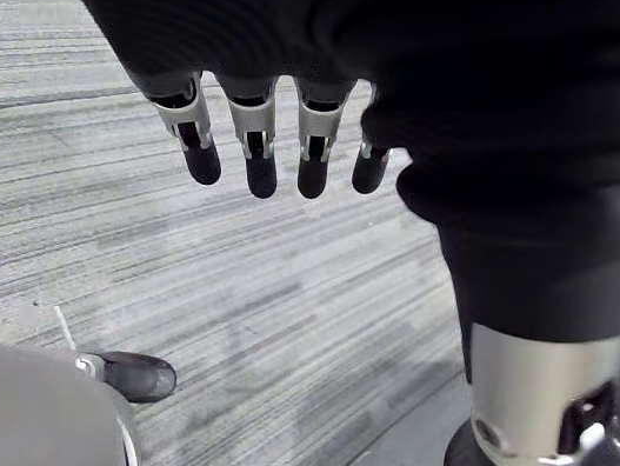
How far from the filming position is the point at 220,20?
0.065 meters

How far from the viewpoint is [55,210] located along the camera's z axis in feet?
1.828

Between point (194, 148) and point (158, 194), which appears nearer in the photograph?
point (194, 148)

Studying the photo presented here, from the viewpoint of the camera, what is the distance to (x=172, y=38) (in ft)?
0.235

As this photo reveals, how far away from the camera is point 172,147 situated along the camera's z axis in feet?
2.178

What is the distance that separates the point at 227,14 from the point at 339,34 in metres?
0.020

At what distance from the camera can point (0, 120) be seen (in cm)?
56.1

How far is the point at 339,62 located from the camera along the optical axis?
7.0cm

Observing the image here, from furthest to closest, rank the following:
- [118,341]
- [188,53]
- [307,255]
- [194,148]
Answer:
[307,255] → [118,341] → [194,148] → [188,53]

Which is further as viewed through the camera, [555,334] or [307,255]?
[307,255]

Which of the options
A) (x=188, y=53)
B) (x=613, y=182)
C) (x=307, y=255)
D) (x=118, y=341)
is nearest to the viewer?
(x=613, y=182)

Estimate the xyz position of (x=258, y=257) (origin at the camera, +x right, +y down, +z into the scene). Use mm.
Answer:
(-99, 46, 674)

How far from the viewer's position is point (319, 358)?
0.668 m

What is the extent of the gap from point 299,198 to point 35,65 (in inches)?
19.31

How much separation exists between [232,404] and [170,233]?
303mm

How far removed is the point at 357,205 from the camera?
0.815 m

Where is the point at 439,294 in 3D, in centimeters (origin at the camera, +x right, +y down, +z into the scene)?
(31.2, 15.0, 83.9)

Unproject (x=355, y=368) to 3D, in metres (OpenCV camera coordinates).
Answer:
(0.090, 0.270, 0.692)

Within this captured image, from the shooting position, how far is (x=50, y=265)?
1.752 feet

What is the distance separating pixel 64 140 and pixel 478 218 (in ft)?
2.269

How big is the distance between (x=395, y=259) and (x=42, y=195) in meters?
0.665

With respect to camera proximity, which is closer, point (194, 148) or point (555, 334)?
point (555, 334)

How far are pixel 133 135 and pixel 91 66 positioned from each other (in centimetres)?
14.0
